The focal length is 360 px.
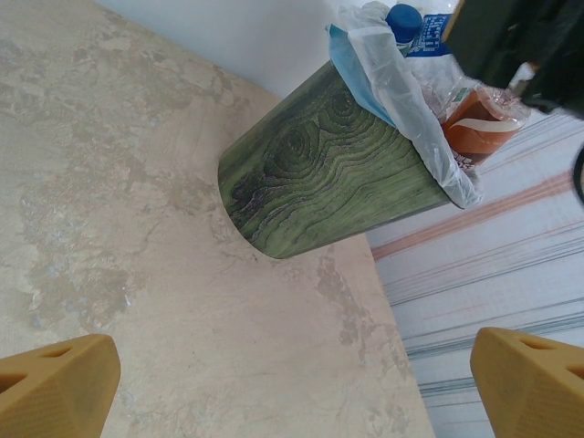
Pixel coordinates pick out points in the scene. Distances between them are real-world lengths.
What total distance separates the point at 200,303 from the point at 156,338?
0.203 ft

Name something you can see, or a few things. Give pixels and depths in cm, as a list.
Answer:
- bin [319, 178]: 37.5 cm

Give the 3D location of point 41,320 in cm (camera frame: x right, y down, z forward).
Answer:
(-18.1, 7.6, 25.8)

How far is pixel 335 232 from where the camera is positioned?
42.3 centimetres

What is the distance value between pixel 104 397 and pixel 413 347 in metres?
0.767

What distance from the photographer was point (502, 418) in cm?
8.1

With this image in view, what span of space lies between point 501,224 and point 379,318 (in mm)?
297

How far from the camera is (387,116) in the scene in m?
0.308

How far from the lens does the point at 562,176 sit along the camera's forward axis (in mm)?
624

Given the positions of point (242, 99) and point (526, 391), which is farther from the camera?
point (242, 99)

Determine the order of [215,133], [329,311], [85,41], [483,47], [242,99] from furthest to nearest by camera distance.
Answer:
[242,99] > [329,311] > [215,133] > [85,41] > [483,47]

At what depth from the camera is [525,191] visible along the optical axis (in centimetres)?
65.6

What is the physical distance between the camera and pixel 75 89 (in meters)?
0.357

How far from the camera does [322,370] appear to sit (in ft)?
1.572

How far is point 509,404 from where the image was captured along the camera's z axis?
7.8 centimetres

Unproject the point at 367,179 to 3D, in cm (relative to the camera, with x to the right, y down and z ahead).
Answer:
(7.9, -3.7, 35.4)

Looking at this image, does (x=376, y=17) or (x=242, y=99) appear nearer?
(x=376, y=17)

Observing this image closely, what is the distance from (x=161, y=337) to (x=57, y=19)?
0.348m
